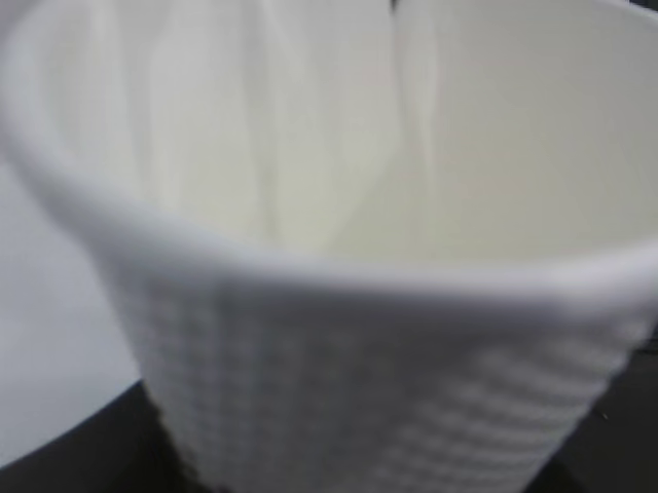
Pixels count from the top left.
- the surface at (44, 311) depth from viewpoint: 0.46 metres
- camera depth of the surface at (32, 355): 0.42 metres
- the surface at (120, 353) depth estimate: 0.42 metres
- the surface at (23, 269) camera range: 0.51 metres
